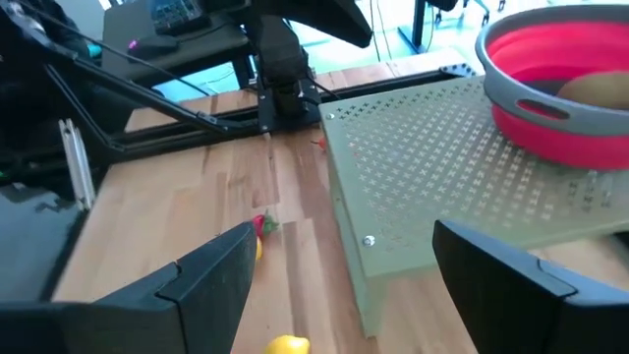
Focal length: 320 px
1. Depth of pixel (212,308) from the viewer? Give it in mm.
about 72 millimetres
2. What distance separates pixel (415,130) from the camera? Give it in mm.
about 338 millimetres
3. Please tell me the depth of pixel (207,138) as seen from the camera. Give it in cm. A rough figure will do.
about 61 centimetres
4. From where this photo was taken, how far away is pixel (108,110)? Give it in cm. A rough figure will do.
about 71 centimetres
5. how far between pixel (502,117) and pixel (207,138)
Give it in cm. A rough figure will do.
about 49 centimetres
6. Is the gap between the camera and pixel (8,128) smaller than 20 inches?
no
